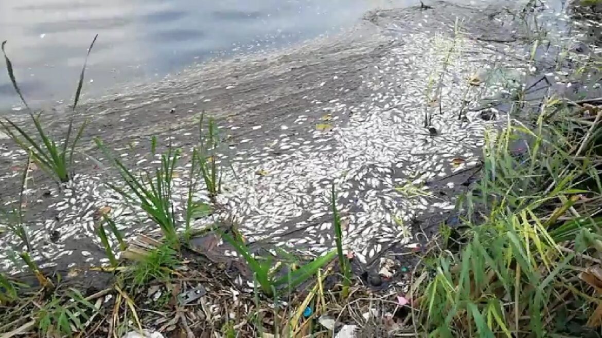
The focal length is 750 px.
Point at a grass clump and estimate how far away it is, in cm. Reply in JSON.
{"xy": [273, 268], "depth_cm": 312.3}
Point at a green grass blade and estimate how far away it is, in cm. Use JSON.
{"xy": [82, 74], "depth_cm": 327.2}
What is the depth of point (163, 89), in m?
4.33
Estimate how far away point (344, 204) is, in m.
3.42
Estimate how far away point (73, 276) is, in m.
3.08
